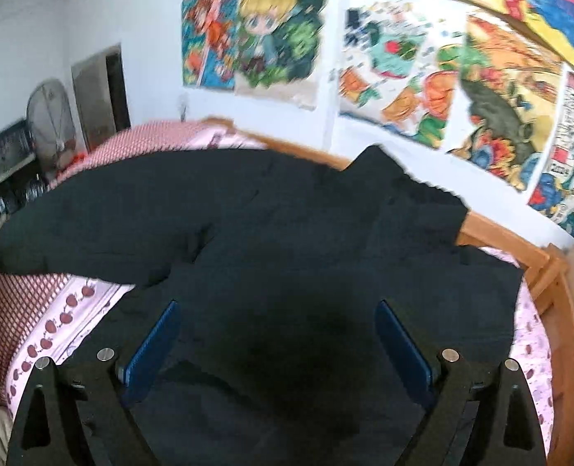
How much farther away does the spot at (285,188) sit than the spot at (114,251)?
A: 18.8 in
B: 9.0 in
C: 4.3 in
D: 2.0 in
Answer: C
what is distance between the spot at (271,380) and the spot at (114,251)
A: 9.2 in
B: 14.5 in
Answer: A
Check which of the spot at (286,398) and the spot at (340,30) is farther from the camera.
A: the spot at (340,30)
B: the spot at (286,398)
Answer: A
